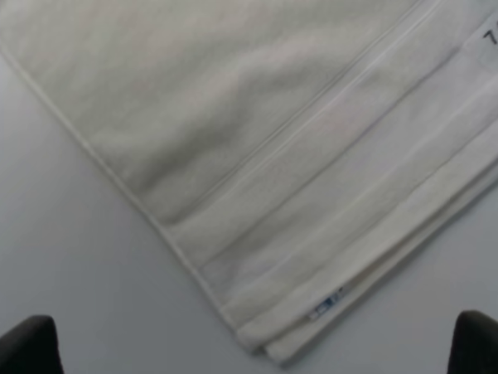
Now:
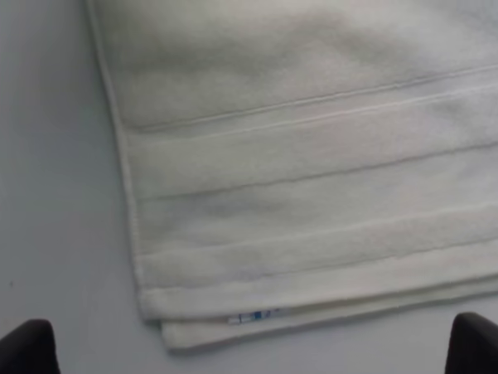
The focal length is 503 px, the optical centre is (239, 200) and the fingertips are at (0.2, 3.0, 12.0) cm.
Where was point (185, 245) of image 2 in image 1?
[248, 281]
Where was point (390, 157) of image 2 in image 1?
[353, 137]
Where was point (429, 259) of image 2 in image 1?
[428, 188]
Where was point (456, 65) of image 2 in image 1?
[358, 48]
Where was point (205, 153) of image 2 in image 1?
[225, 211]
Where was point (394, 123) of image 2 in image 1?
[341, 113]
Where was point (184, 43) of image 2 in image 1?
[171, 149]
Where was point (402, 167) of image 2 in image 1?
[366, 138]
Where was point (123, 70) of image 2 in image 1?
[142, 189]
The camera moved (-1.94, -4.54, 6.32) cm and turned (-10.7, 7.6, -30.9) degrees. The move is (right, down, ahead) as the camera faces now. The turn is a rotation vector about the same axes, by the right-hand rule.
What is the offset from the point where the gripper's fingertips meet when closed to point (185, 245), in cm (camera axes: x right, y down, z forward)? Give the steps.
Match in image 1: (248, 281)
Lens distortion: small
Without the rotation = (248, 281) rotated by (10.7, -7.6, 30.9) degrees = (166, 167)
Disparity in y = 167 − 245 = -78 px
Pixels from centre = 167 − 200 = -33 px
Depth = (focal length × move down − pixels from centre × move ahead) / disparity = (503 × (-4.54) − (-33) × 6.32) / (-78) = (-2283.62 − (-208.56)) / (-78) = -2075.06 / (-78) = 26.6 cm
Right of the camera = (x − centre x) × depth / focal length = (185 − 239) × 26.6 / 503 = -2.9 cm
Down from the camera = (y − centre y) × depth / focal length = (245 − 200) × 26.6 / 503 = 2.4 cm
From the fingertips = (right, down, depth) − fingertips = (-2.9, 2.4, 26.6) − (0.2, 3.0, 12.0) = (-3.1, -0.6, 14.6) cm
Between the fingers? no
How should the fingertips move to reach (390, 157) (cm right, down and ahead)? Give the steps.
Match in image 1: (353, 137)
Lens distortion: small
Without the rotation = (353, 137) rotated by (10.7, -7.6, 30.9) degrees = (331, 97)
Disparity in y = 97 − 157 = -60 px
Pixels from centre = 97 − 200 = -103 px
Depth = (focal length × move down − pixels from centre × move ahead) / disparity = (503 × (-4.54) − (-103) × 6.32) / (-60) = (-2283.62 − (-650.96)) / (-60) = -1632.66 / (-60) = 27.2 cm
Right of the camera = (x − centre x) × depth / focal length = (390 − 239) × 27.2 / 503 = 8.2 cm
Down from the camera = (y − centre y) × depth / focal length = (157 − 200) × 27.2 / 503 = -2.3 cm
From the fingertips = (right, down, depth) − fingertips = (8.2, -2.3, 27.2) − (0.2, 3.0, 12.0) = (8.0, -5.3, 15.2) cm
Between the fingers? no
